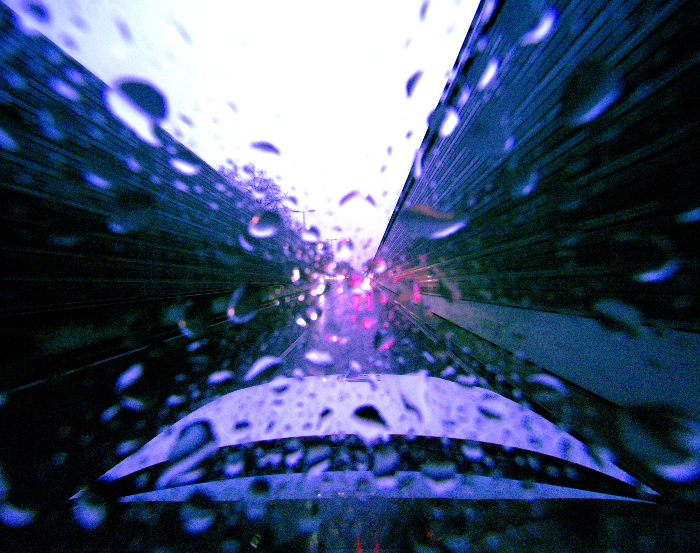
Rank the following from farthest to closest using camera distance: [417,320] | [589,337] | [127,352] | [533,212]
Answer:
1. [417,320]
2. [127,352]
3. [533,212]
4. [589,337]

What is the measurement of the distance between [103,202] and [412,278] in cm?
1146

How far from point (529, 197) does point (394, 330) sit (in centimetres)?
467

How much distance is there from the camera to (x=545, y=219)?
359cm

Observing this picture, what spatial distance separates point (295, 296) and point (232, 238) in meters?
8.65

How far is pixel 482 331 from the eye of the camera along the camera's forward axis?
556 centimetres

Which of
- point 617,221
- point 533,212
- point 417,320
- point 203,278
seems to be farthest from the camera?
point 203,278

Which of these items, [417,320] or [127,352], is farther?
[417,320]

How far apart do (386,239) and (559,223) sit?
23028 mm

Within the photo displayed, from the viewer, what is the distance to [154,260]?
7309mm

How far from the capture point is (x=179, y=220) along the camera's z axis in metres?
8.41

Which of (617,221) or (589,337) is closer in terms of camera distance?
(617,221)

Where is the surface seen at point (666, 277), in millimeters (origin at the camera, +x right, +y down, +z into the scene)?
(2603, 19, 2190)

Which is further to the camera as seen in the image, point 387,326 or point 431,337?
point 387,326

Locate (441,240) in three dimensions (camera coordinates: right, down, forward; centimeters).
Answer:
(271, -106, 819)

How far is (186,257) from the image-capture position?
8.68 m

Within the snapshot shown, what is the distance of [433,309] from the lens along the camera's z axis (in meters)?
9.36

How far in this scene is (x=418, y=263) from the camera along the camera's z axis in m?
11.7

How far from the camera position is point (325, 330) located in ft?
24.2

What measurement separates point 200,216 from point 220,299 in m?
3.19

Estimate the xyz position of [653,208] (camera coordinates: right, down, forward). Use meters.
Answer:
(2.58, -0.56, 2.26)

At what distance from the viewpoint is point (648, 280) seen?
233 cm

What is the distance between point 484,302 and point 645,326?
304 cm
